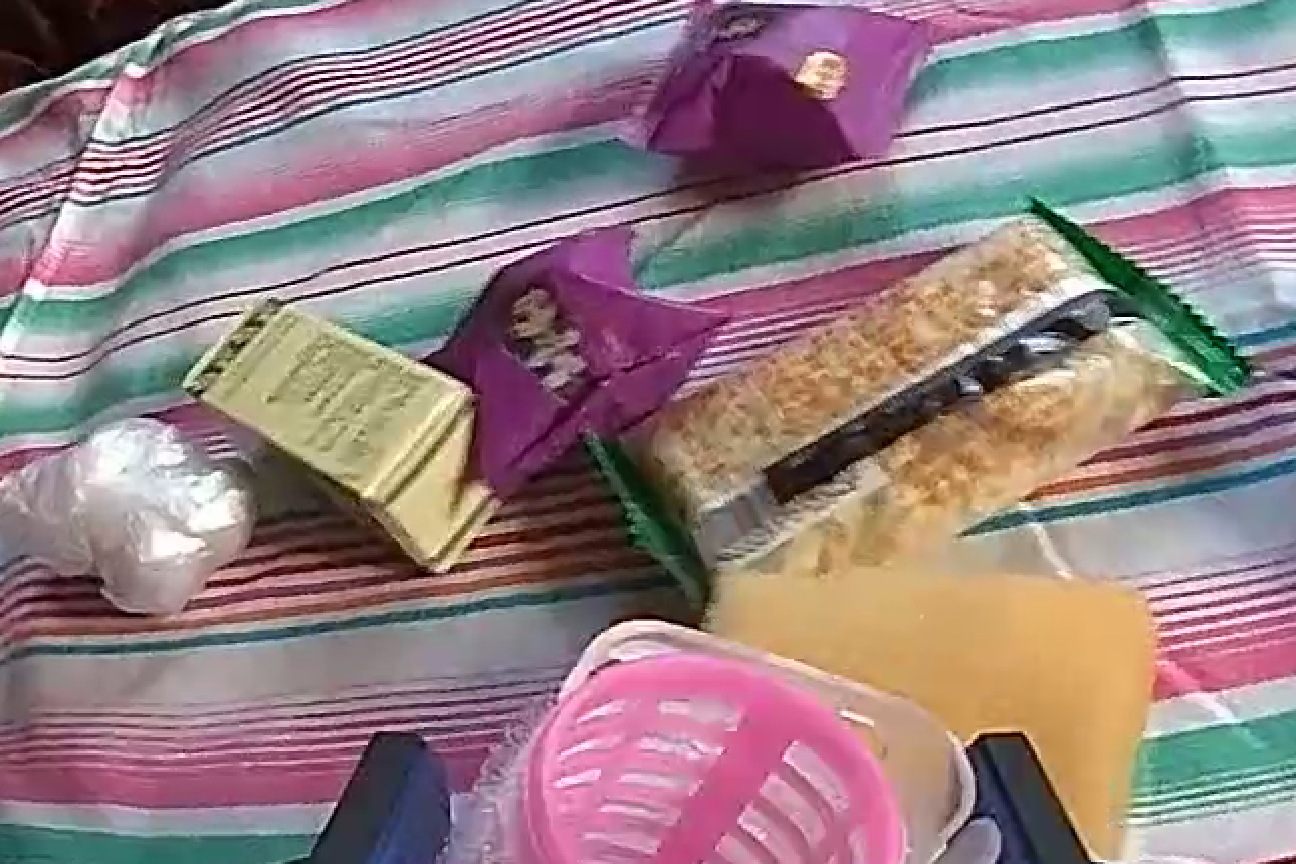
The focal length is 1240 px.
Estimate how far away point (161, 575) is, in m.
0.252
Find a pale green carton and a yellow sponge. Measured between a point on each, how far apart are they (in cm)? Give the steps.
Pale green carton: pixel (342, 426), depth ≈ 24.3 cm
Yellow sponge: pixel (985, 658), depth ≈ 17.3 cm
Difference in the image plane ≈ 11.8 cm
Depth difference = 24.3 − 17.3 = 7.0 cm
Straight-line distance = √(difference in the image plane² + depth difference²) = √(11.8² + 7.0²) = 13.7 cm
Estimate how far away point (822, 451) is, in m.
0.219
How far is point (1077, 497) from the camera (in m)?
0.221
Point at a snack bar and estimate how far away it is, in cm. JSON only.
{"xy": [925, 406], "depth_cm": 21.7}
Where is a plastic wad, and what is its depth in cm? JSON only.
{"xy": [131, 517], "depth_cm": 25.1}
